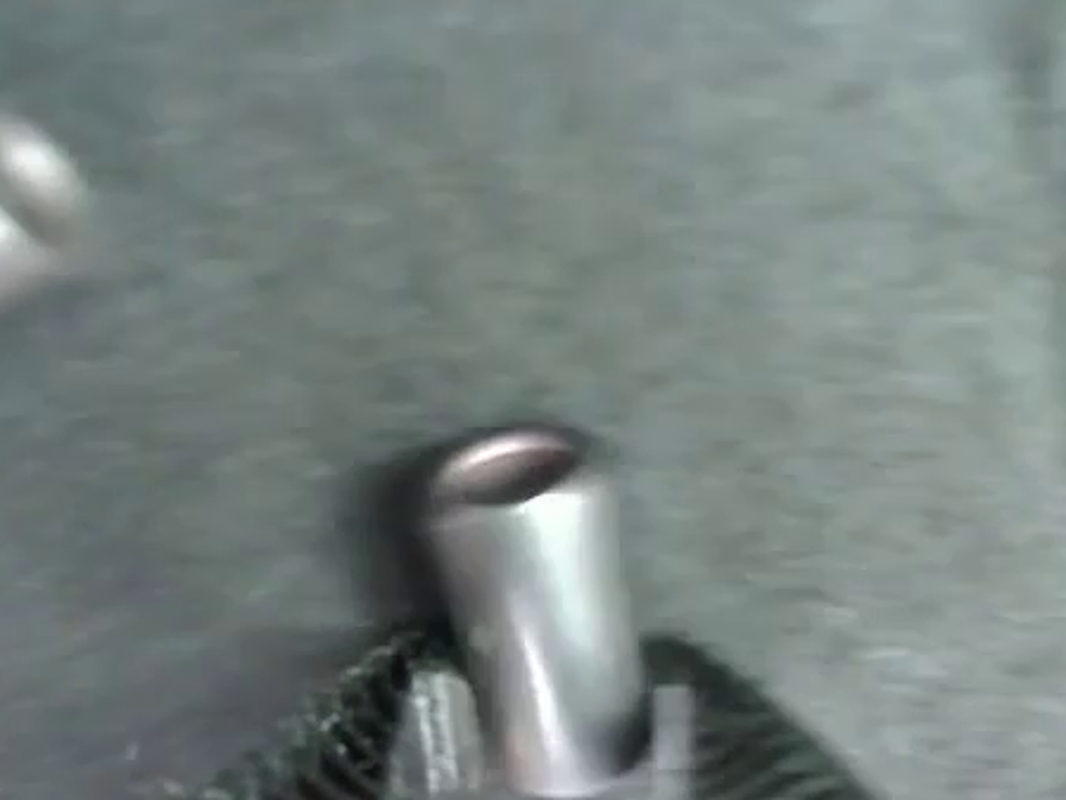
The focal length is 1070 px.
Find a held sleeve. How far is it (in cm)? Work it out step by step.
Location: (533, 601)
Endpoints: (504, 430), (568, 797)
Apparent span = sqrt((568 - 504)^2 + (797 - 430)^2) = 373 px
Real span: about 4.1 cm
Distance = focal length * real span / apparent span = 1070 * 4.1 / 373 = 11.8 cm
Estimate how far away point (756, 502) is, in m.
0.124
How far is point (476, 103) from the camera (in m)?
0.106
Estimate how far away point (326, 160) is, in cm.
10.8
